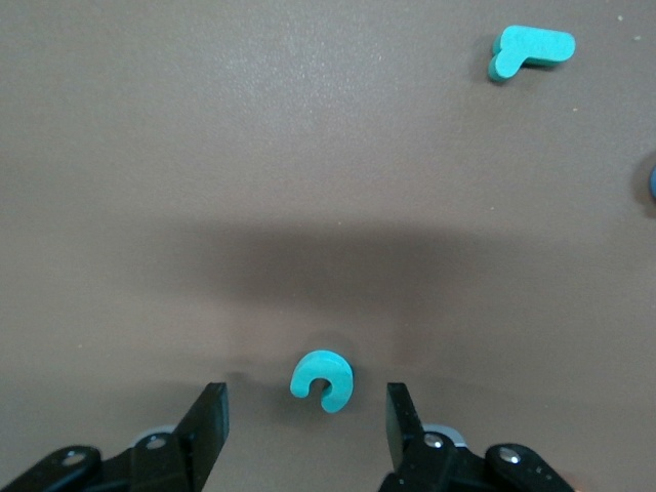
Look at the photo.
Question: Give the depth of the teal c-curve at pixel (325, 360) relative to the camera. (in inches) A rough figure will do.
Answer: around 6 inches

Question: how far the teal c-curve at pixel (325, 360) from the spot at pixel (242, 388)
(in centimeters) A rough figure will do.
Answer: around 4 centimeters

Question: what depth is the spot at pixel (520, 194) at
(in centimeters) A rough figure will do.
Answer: around 15 centimeters

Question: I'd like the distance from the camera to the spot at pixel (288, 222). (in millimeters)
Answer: around 153 millimeters

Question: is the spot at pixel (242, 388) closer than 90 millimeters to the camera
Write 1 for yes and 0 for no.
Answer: 0

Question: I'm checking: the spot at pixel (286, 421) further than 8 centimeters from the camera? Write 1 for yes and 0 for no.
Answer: 1

